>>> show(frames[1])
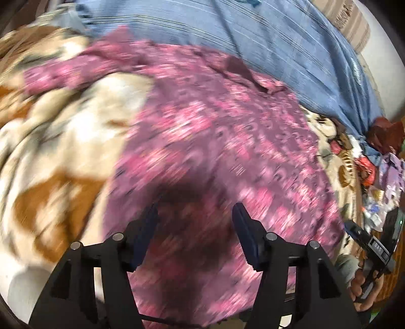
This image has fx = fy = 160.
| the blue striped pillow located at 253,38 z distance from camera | 319mm |
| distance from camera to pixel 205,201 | 182mm |
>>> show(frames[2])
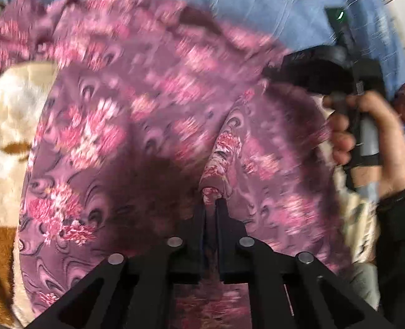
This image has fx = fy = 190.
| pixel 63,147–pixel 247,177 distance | 203mm |
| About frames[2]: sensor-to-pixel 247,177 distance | 226mm |
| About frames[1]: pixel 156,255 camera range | 139mm |
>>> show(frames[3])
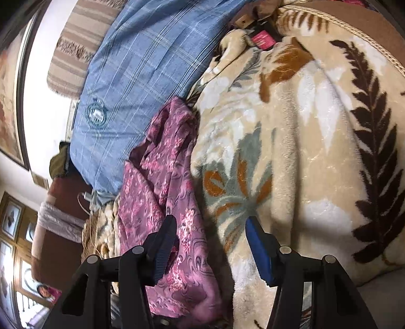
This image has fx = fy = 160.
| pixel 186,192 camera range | 213mm |
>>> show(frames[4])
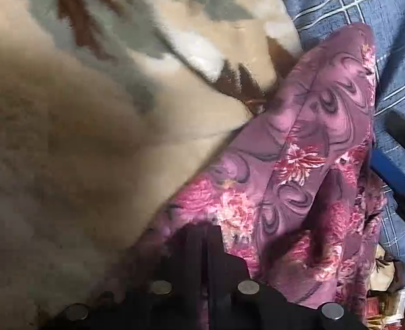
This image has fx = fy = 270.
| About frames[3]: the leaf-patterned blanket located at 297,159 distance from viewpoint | 115mm |
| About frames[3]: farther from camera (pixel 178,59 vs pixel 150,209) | Pixel 178,59 |
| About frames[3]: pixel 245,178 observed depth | 169mm |
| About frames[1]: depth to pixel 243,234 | 90mm |
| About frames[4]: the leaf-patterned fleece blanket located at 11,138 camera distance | 72mm |
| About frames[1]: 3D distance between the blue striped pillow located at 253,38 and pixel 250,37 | 10mm |
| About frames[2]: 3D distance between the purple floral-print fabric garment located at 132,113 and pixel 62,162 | 89mm |
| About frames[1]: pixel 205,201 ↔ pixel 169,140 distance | 90mm |
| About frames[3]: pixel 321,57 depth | 106mm |
